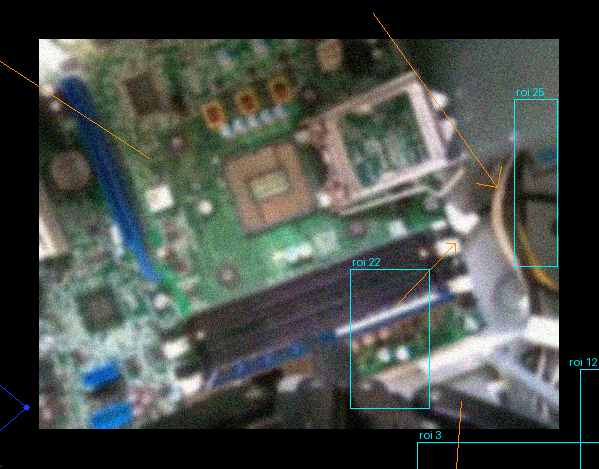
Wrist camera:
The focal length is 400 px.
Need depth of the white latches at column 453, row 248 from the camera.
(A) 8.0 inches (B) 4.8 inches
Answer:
A
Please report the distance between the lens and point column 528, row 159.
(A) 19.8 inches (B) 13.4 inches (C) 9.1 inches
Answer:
C
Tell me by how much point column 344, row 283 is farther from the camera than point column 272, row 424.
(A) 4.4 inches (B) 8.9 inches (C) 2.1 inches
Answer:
A
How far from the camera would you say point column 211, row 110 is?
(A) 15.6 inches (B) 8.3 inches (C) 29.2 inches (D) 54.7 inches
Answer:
B
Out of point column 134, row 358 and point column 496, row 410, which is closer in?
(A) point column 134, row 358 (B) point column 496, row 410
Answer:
B
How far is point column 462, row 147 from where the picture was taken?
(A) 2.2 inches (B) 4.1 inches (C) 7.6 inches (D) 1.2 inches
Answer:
C
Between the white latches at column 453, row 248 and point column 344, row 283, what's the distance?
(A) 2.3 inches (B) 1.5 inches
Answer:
A
